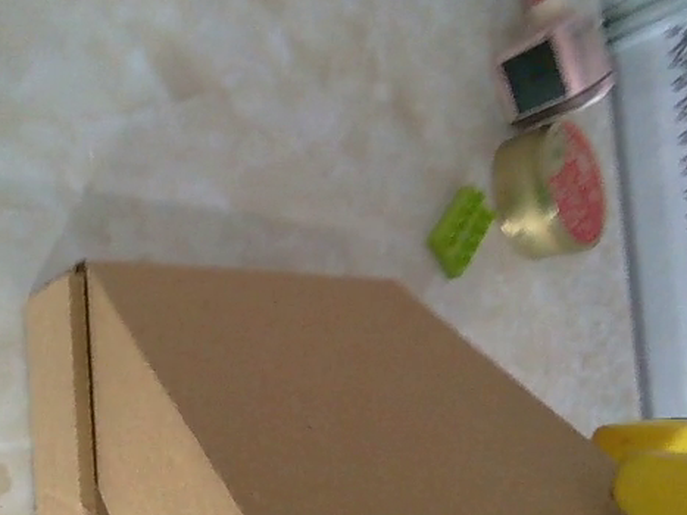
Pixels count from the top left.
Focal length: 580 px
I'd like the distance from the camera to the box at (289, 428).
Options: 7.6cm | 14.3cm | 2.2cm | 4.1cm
14.3cm

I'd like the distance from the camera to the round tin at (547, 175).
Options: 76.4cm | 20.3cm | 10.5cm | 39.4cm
39.4cm

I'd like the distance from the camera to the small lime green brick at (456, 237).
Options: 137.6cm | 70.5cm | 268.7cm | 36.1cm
36.1cm

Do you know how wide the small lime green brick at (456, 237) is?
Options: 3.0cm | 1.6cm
3.0cm

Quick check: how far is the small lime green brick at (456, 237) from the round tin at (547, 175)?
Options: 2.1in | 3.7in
3.7in

